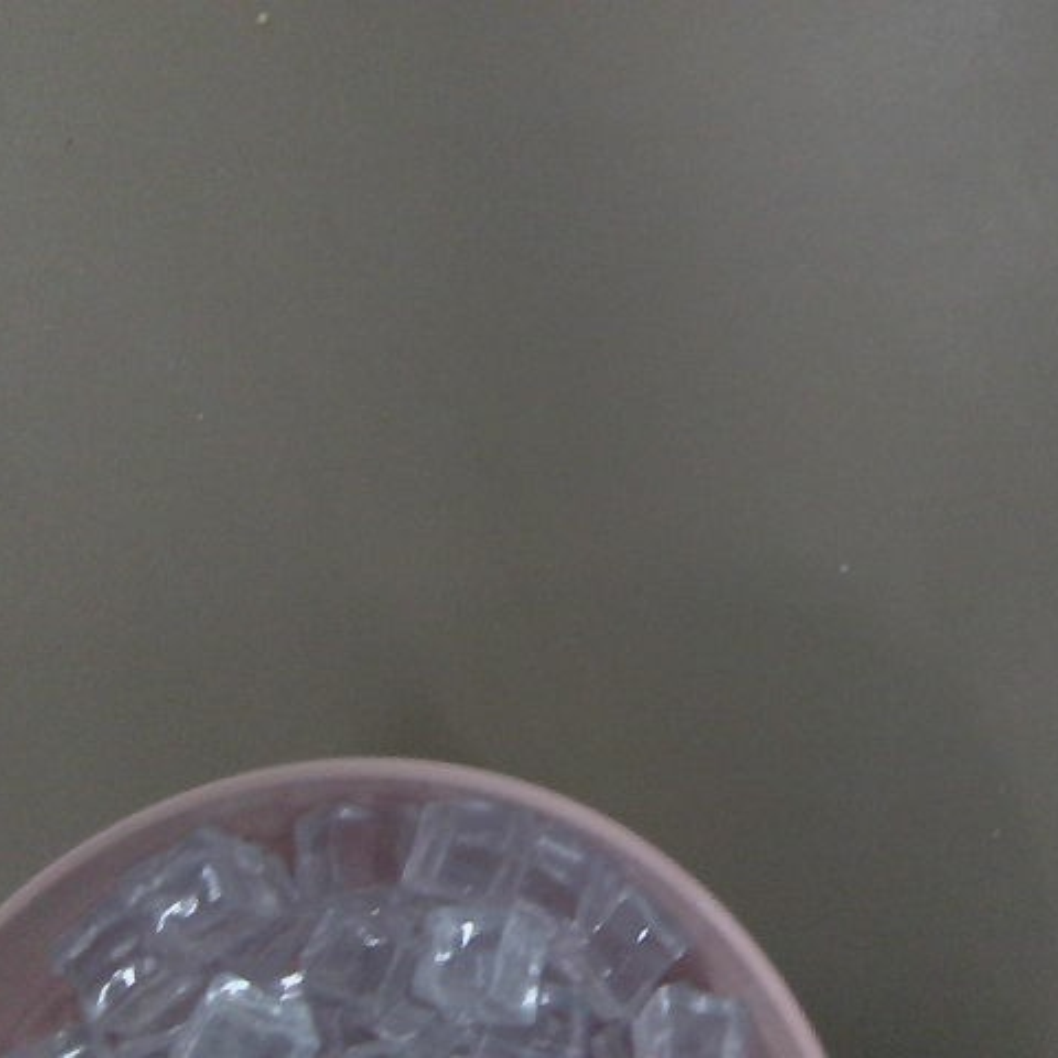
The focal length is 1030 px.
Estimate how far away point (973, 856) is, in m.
0.310
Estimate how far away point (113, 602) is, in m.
0.309
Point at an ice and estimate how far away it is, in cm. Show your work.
Location: (684, 1023)
Edge pixels: (635, 1020), (746, 1020)
Size in the image = 746 - 635 = 111 px
True size ~ 2.5 cm
Distance from the camera = focal length * true size / size in the image = 1030 * 2.5 / 111 = 23.2 cm
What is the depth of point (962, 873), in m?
0.309
